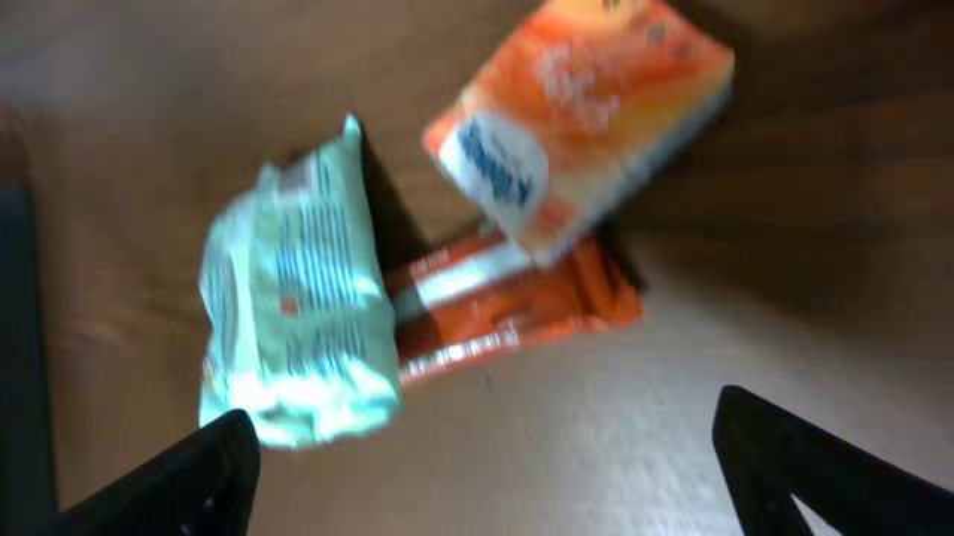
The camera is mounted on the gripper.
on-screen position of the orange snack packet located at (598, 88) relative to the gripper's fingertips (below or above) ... above
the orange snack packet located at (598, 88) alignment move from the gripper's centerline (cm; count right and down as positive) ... (+3, -6)
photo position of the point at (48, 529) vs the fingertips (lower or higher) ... lower
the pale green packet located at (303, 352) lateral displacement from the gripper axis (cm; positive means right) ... -5
